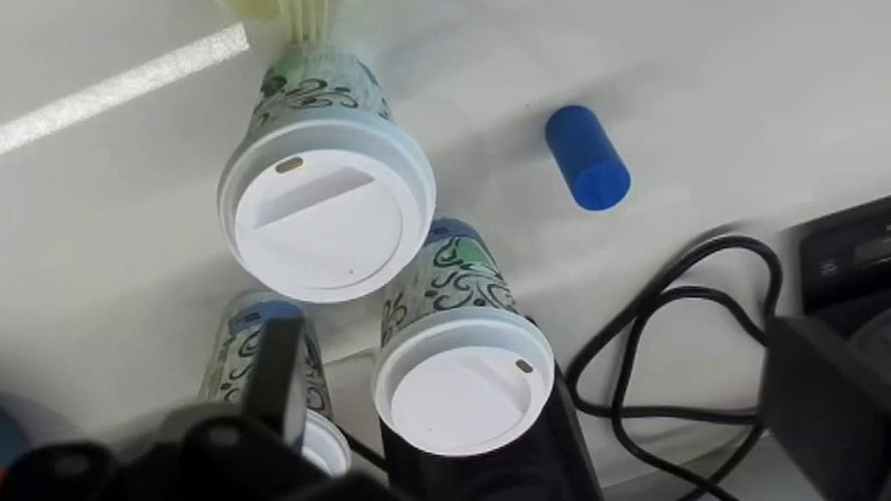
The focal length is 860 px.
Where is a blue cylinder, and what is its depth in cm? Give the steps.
Location: (588, 159)
Endpoints: (562, 171), (611, 143)
Size in the image = √((611 − 562)² + (171 − 143)²) = 56 px
True size ≈ 2.8 cm
Distance = focal length × true size ÷ size in the image = 860 × 2.8 ÷ 56 = 43.0 cm
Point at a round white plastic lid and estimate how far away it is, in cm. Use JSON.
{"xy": [322, 432], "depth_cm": 43.7}
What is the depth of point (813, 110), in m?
0.479
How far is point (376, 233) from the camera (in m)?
0.351
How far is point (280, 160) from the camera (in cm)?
32.8
